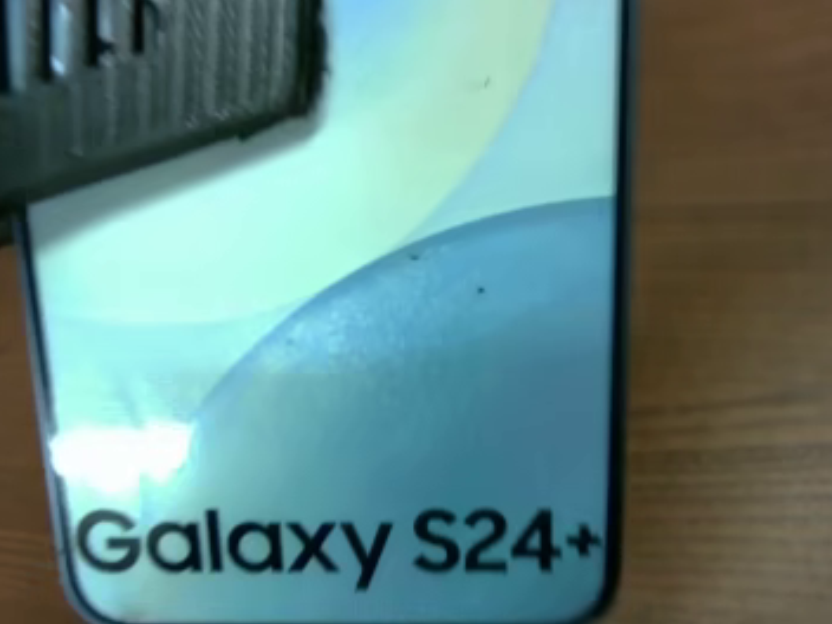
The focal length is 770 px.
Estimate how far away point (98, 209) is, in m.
0.086
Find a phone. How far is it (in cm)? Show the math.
Pixel: (329, 294)
Endpoints: (29, 315), (625, 315)
Apparent size = 625 - 29 = 596 px
Actual size ≈ 6.8 cm
Depth = focal length × actual size / apparent size = 770 × 6.8 / 596 = 8.8 cm
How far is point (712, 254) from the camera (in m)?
0.371
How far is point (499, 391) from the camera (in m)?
0.088
